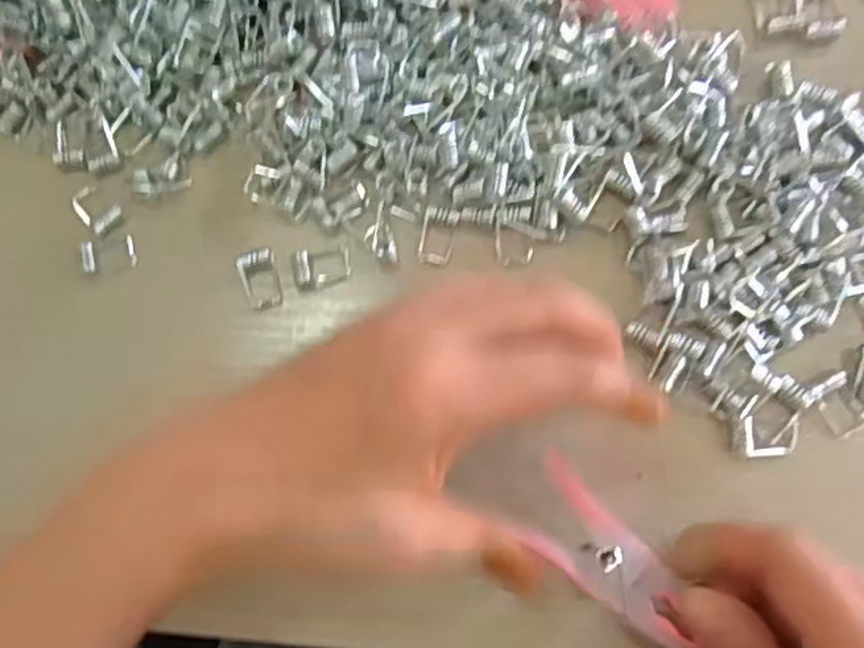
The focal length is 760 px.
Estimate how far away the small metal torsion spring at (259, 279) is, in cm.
30.6
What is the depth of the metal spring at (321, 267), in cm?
30.4
